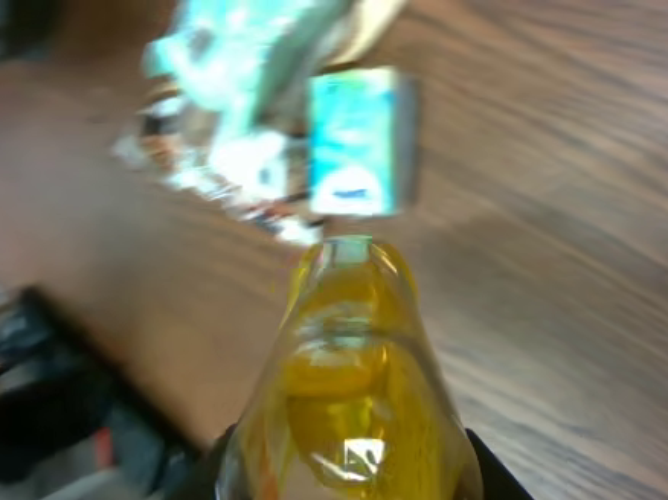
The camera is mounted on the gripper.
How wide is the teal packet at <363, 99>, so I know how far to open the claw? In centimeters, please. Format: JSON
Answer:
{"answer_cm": 5.6}
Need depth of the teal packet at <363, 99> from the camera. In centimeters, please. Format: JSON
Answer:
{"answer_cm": 25.4}
